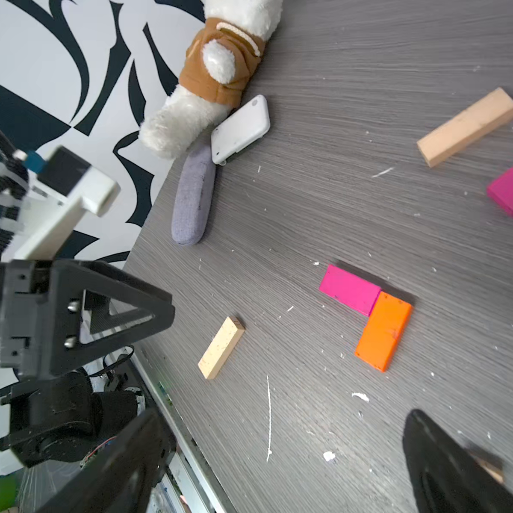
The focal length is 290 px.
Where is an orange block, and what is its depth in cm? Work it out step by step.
Pixel: (391, 311)
Edges: (369, 363), (397, 298)
Apparent size = sqrt((397 - 369)^2 + (363 - 298)^2) = 71 px
True size ≈ 5.9 cm
Distance = focal length * true size / apparent size = 290 * 5.9 / 71 = 24.1 cm
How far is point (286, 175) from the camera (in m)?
0.392
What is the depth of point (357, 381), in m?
0.270
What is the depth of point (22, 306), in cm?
17.9
